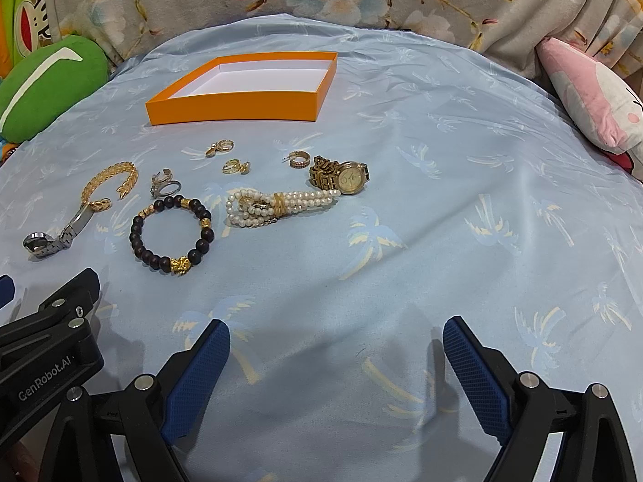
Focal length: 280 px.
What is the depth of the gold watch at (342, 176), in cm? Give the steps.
Real size: about 4.0 cm
Edges: (309, 171), (367, 180)
Size in the image = sqrt((367 - 309)^2 + (180 - 171)^2) = 59 px
Distance = focal length * real size / size in the image = 280 * 4.0 / 59 = 19.0 cm
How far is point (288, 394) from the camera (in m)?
0.106
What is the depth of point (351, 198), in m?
0.186
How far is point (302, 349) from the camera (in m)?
0.119
